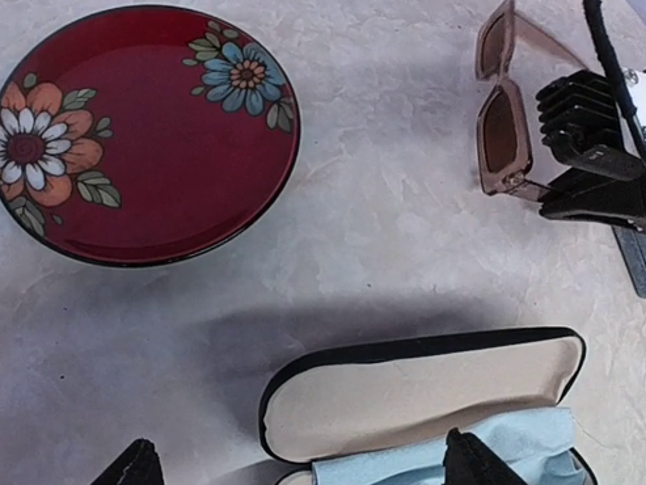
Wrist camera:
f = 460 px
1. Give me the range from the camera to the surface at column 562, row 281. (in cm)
Roughly 26.9 cm from the viewpoint.
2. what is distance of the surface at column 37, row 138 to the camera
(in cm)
Roughly 19.6 cm.
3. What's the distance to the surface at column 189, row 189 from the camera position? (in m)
Approximately 0.212 m.
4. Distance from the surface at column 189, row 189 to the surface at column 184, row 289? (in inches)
It comes to 1.9 in.
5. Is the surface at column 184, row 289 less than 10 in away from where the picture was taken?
yes
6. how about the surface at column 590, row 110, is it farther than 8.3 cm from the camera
yes
